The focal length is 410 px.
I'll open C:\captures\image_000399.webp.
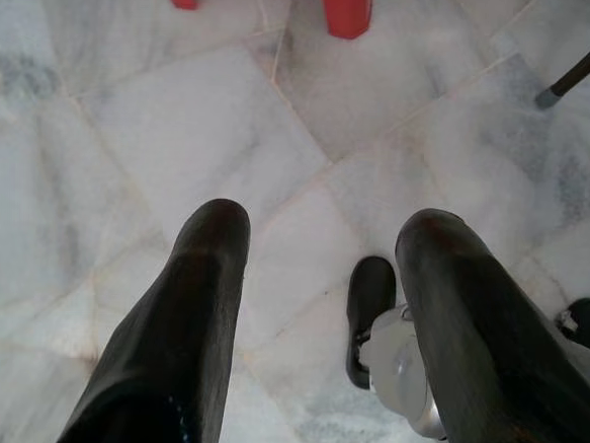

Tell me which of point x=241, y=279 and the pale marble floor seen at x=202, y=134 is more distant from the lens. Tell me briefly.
The pale marble floor seen at x=202, y=134 is further away.
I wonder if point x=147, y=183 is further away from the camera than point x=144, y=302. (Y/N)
Y.
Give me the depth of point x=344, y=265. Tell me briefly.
Approximately 64.1 cm.
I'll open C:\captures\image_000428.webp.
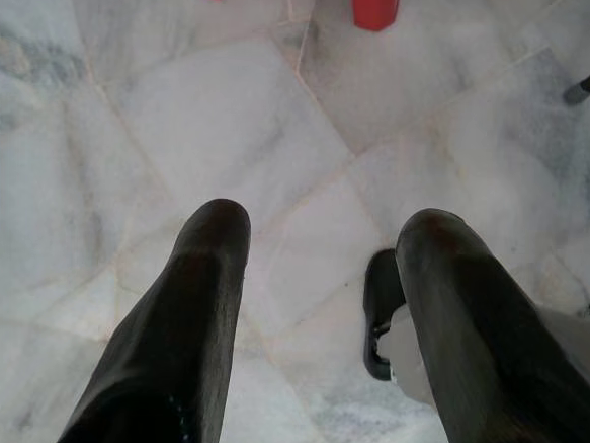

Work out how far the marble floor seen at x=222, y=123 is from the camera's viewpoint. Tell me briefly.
The depth is 67.2 cm.
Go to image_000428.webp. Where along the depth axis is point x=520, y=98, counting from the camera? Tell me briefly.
62.7 cm.
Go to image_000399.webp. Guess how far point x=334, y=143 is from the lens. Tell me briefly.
65.0 cm or so.
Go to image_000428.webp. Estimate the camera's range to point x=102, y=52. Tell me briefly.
I'd estimate 70.1 cm.
